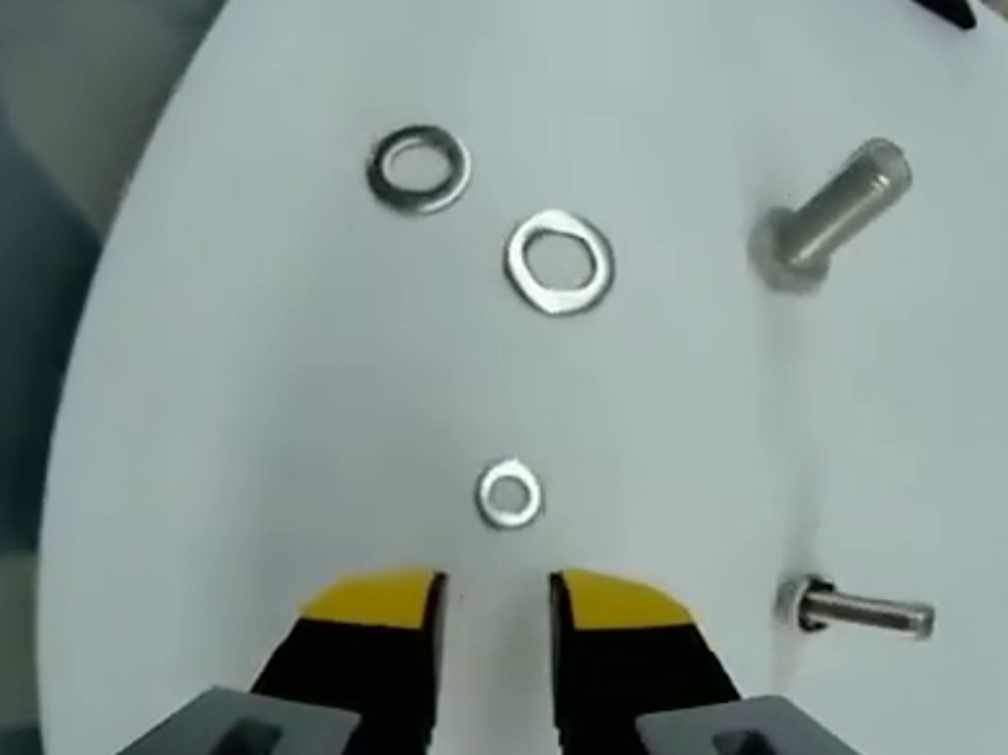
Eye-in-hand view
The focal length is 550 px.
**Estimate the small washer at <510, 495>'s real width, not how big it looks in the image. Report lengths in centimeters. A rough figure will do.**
2 centimeters

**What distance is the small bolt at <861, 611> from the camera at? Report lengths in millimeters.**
106 millimeters

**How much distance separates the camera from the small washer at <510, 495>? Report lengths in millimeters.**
150 millimeters

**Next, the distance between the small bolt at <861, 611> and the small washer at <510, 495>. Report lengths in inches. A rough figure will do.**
4 inches

